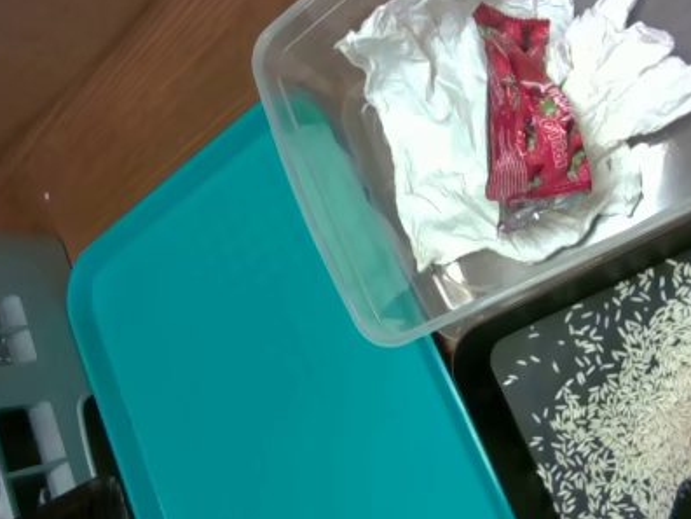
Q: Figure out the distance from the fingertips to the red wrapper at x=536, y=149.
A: Around 235 millimetres to the red wrapper at x=536, y=149.
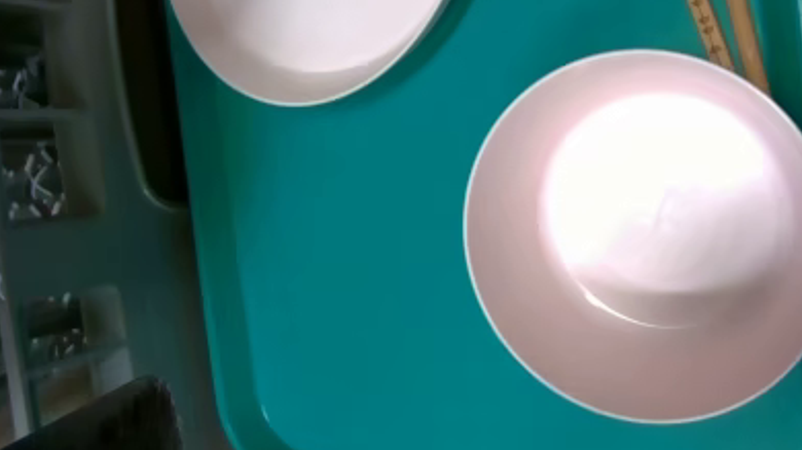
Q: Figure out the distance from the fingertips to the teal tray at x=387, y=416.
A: Around 243 millimetres to the teal tray at x=387, y=416.
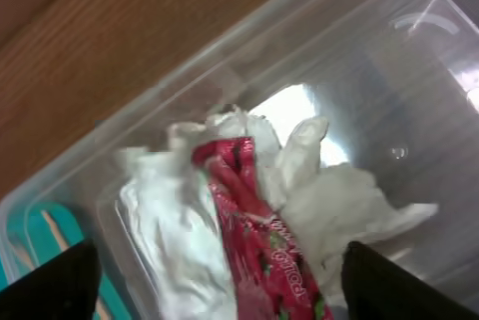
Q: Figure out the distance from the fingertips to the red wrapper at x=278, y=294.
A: Around 111 millimetres to the red wrapper at x=278, y=294.
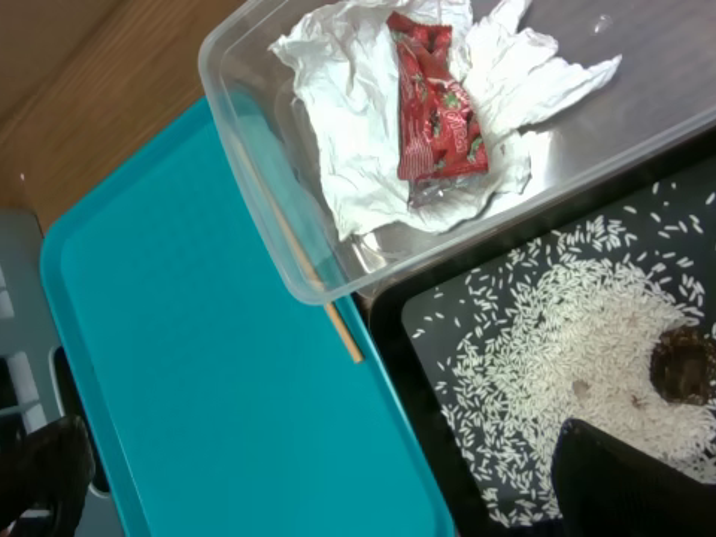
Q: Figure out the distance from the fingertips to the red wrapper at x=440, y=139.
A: Around 235 millimetres to the red wrapper at x=440, y=139.
